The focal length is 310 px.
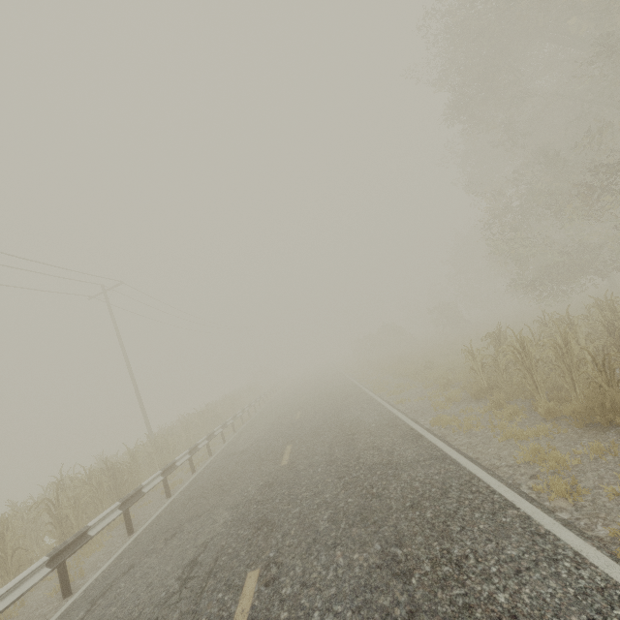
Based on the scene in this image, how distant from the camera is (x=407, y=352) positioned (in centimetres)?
2691

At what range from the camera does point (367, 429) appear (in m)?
9.06

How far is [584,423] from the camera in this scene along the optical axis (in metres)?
5.70

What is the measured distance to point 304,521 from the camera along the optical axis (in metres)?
5.07

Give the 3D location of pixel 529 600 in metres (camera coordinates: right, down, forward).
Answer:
(1.90, 2.51, 2.68)

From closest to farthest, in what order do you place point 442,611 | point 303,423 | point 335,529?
point 442,611 < point 335,529 < point 303,423

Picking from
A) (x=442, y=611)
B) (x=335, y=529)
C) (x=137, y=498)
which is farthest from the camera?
(x=137, y=498)

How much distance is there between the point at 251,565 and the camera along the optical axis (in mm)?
4379

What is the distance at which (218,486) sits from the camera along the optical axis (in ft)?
27.7

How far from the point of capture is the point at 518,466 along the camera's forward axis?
507cm

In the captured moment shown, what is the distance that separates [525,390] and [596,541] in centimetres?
579

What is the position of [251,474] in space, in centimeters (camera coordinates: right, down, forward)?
(-160, 448, 846)

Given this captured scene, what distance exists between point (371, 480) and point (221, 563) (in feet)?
9.20

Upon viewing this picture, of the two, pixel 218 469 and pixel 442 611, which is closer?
pixel 442 611

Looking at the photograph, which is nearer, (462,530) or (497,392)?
(462,530)

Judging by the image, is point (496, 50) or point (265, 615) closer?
point (265, 615)

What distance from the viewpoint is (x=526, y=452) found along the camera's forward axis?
5.20 m

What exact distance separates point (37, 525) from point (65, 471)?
3374 cm

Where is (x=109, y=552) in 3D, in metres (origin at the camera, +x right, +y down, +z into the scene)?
(-4.62, 5.60, 7.16)

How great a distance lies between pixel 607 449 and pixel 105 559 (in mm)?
9956

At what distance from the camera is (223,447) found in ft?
46.4

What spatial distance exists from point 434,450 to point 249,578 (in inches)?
159

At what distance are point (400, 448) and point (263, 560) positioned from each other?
3723 millimetres
